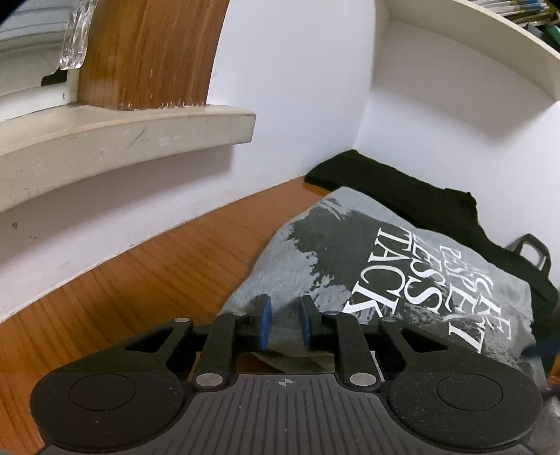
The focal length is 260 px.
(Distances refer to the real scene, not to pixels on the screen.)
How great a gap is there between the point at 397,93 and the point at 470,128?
0.217 m

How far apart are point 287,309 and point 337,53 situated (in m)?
0.413

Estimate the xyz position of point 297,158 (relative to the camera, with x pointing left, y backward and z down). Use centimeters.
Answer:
(-1.5, -39.8, -12.4)

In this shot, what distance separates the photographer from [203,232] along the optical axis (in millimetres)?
229

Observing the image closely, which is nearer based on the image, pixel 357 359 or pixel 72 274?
pixel 357 359

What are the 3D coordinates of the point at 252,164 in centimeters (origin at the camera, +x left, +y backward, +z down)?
(4.1, -29.7, -8.6)

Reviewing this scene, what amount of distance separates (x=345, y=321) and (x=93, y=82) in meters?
0.201

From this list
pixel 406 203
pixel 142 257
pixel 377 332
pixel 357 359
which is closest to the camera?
pixel 357 359

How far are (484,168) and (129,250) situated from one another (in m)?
0.773

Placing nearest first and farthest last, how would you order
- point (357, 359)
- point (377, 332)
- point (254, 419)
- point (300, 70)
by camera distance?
point (254, 419) → point (357, 359) → point (377, 332) → point (300, 70)

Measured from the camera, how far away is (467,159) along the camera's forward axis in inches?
21.54

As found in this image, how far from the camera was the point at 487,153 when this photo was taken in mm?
514

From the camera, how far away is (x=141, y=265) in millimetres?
172

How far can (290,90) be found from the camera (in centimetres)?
29.6

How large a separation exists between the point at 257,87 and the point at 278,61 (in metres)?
0.048

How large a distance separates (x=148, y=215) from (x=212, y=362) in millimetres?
160

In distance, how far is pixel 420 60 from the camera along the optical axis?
476 millimetres

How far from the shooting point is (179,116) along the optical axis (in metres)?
0.130

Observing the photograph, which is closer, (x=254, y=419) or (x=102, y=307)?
(x=254, y=419)

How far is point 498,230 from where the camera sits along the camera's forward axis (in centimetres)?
58.7

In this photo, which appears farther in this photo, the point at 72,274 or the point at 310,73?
the point at 310,73

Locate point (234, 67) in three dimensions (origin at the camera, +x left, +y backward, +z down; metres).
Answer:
(0.049, -0.199, -0.157)

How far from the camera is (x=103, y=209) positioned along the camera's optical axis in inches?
5.64
